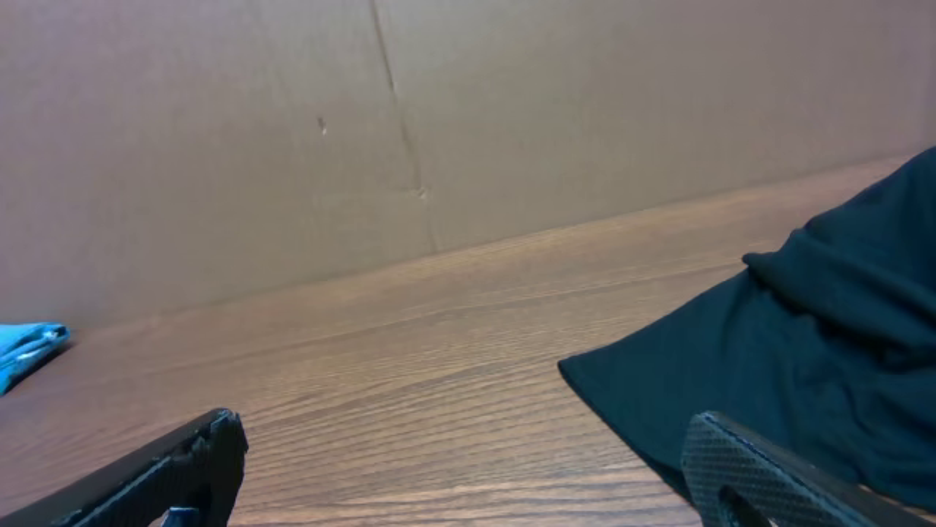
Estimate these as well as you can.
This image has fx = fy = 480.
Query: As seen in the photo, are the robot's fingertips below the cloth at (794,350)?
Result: yes
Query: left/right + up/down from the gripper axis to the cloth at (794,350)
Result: 22.1 cm to the right and 11.4 cm down
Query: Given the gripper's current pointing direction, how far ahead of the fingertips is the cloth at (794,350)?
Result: roughly 19.2 cm
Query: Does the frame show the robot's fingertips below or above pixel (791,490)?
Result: above
